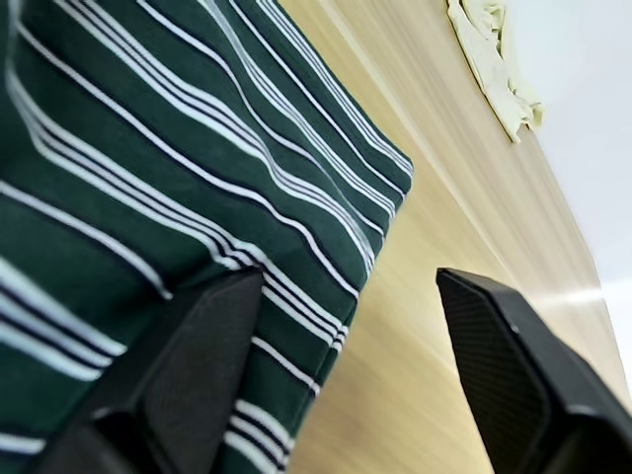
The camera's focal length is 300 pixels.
the striped cloth seen at (x=129, y=147) range from camera - 0.084 m
farther from camera (the surface at (x=329, y=92) vs the surface at (x=586, y=146)) - the surface at (x=586, y=146)
the surface at (x=613, y=189) observed depth - 0.522 m
estimated depth of the surface at (x=184, y=144) - 0.092 m
